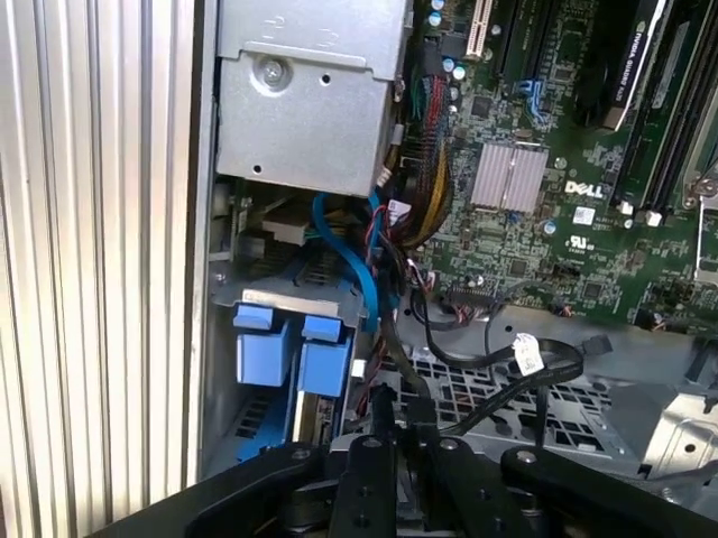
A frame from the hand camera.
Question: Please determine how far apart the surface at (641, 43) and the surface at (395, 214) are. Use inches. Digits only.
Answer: 6.0

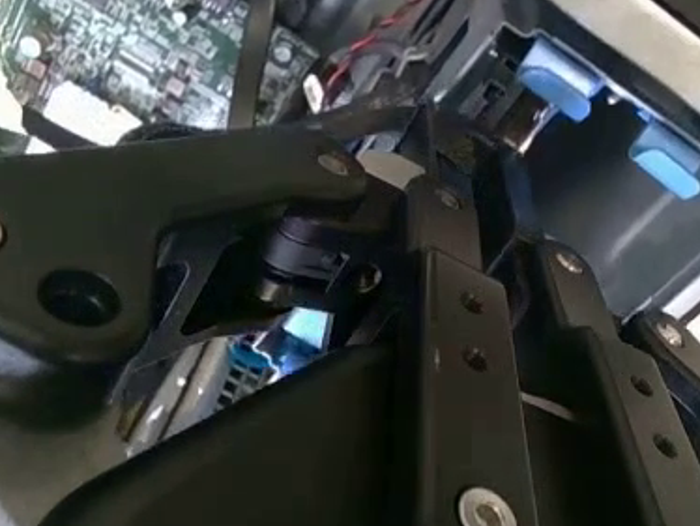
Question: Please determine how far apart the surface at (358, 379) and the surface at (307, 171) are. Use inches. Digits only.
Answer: 1.4

